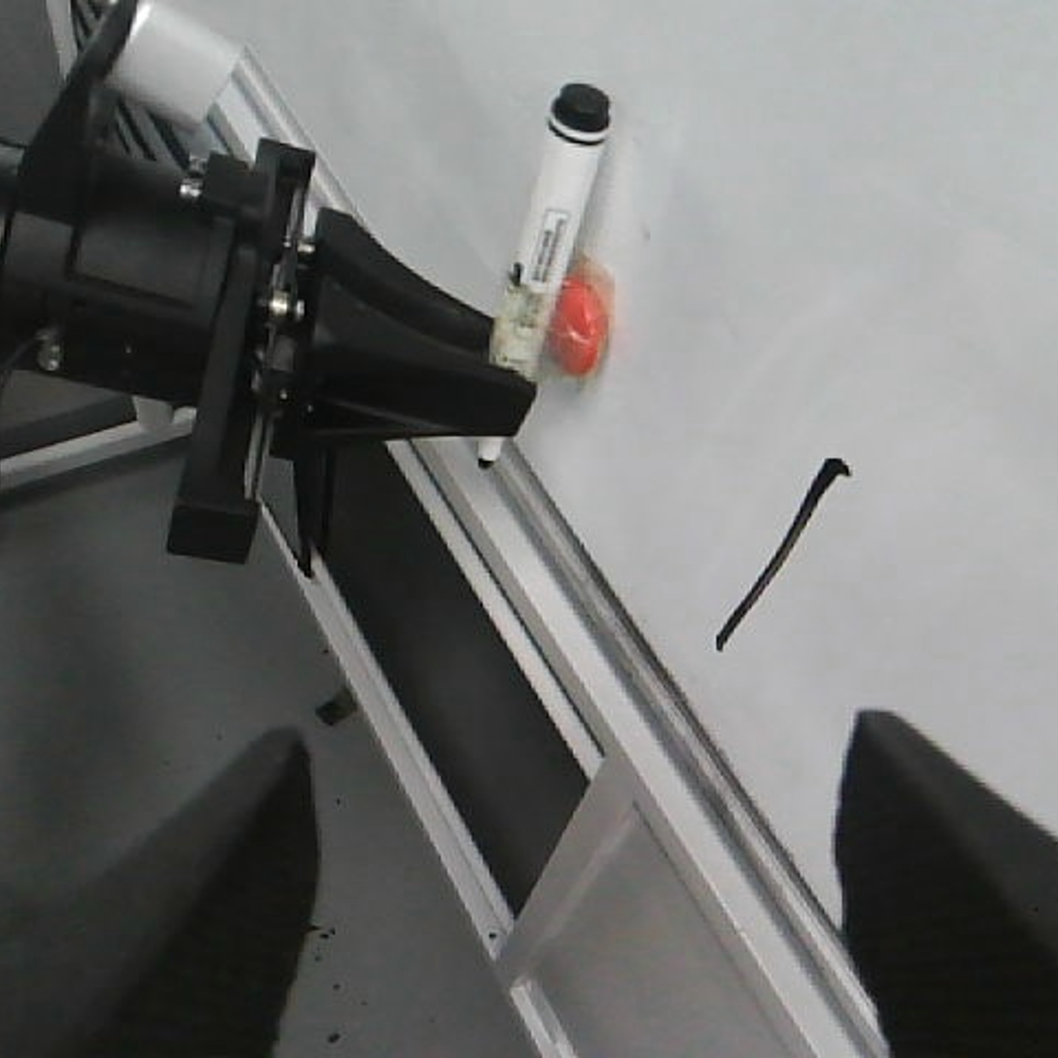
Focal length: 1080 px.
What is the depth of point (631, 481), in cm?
32.8
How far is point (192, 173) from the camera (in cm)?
27.3
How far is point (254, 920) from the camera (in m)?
0.089
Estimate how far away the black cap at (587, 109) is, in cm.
26.5
